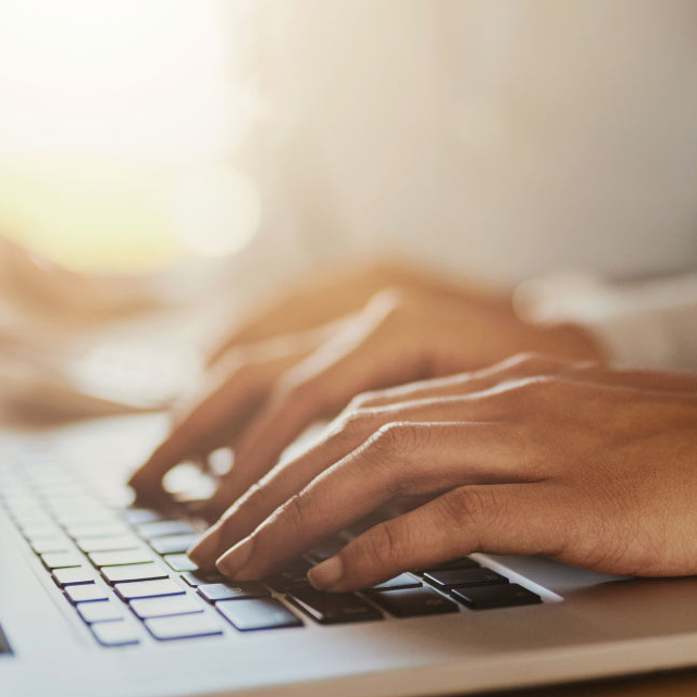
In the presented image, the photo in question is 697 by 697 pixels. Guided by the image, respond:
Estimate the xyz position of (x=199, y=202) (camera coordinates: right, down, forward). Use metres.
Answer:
(-0.22, -0.22, 1.56)

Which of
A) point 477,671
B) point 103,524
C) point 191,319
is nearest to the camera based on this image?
point 477,671

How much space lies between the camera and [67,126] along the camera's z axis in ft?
4.77

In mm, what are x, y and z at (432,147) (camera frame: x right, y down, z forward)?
(126, -303, 1537)

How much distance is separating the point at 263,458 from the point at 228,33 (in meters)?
1.19

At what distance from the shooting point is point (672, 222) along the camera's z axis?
4.62ft

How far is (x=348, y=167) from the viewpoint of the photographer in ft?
5.17

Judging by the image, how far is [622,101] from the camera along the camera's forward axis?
1423 mm

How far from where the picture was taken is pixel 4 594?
35 cm

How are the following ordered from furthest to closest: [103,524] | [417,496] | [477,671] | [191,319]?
[191,319] > [103,524] > [417,496] > [477,671]

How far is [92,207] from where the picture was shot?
1500mm

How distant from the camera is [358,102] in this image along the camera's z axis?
156cm

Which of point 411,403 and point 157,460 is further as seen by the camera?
point 157,460

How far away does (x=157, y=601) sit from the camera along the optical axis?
1.13 ft

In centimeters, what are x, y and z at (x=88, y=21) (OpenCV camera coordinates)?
(-37, -47, 147)

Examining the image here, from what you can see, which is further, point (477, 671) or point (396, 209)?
point (396, 209)

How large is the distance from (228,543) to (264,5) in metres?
1.31

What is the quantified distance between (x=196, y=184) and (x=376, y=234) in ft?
0.92

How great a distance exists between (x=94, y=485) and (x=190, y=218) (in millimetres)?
1038

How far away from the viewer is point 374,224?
157 centimetres

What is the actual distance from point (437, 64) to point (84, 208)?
0.56m

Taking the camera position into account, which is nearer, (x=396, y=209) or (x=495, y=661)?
(x=495, y=661)

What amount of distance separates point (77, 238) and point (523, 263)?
646 millimetres
